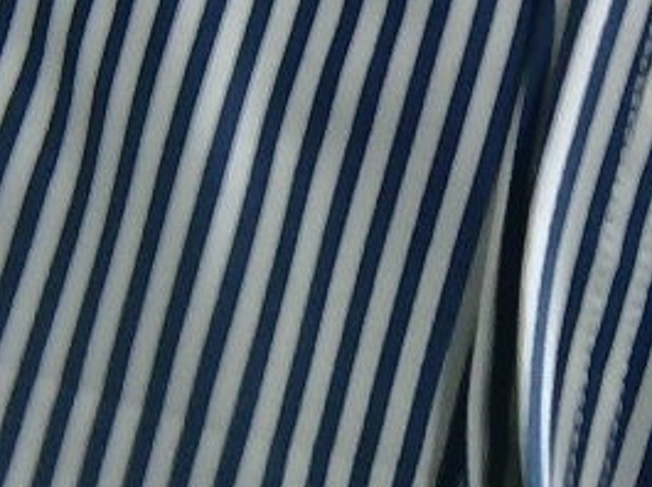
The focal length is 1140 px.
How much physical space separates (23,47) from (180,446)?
0.198 ft

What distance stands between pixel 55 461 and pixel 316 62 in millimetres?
66

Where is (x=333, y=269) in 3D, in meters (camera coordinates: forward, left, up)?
(0.163, -0.001, -0.004)

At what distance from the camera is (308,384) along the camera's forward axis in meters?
0.163

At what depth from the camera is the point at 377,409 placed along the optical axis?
0.536ft

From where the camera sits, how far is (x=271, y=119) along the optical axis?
162 millimetres

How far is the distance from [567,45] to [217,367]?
0.066m

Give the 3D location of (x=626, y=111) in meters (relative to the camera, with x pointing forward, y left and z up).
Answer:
(0.158, -0.043, 0.019)

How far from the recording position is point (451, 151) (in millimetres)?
162

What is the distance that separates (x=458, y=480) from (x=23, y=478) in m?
0.060

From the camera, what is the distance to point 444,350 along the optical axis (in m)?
0.163

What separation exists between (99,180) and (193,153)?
0.014 metres

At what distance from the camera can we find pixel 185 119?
0.161 m

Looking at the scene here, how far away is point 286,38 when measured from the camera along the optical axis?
16.2 cm

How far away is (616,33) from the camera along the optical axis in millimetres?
157

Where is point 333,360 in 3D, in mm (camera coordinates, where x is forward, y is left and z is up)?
(163, -1, -16)

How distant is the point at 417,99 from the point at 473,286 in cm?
2.8

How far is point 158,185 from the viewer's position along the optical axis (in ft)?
0.530
